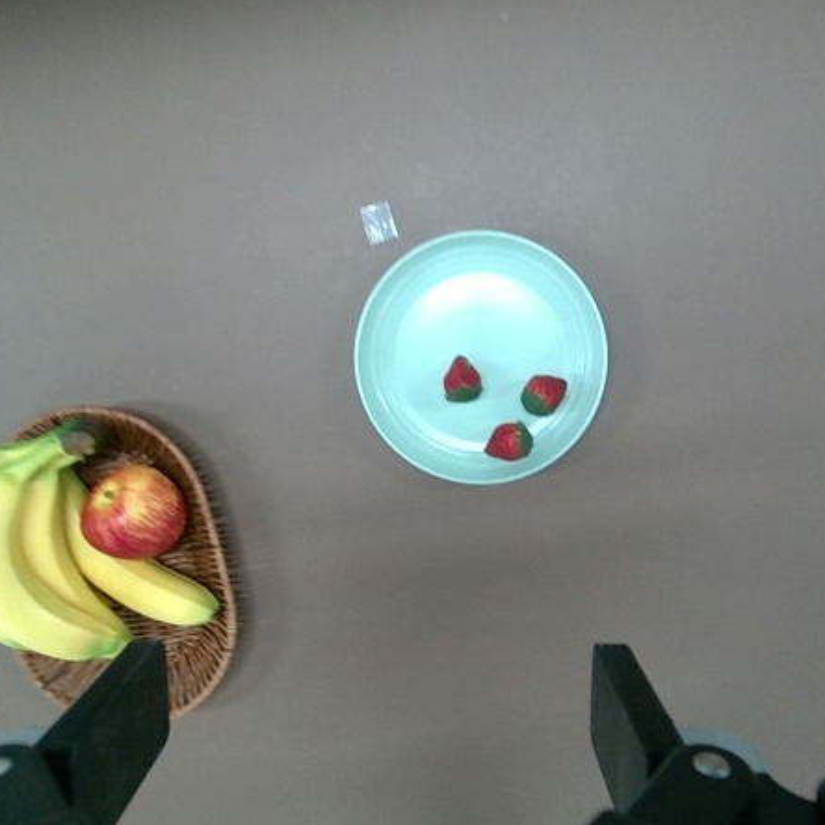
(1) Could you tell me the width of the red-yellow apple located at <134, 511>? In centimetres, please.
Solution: 7.3 centimetres
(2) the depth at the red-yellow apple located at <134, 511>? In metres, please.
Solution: 0.554 metres
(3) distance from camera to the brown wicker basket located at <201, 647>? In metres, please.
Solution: 0.618 metres
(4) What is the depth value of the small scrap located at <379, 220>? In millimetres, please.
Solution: 583 millimetres
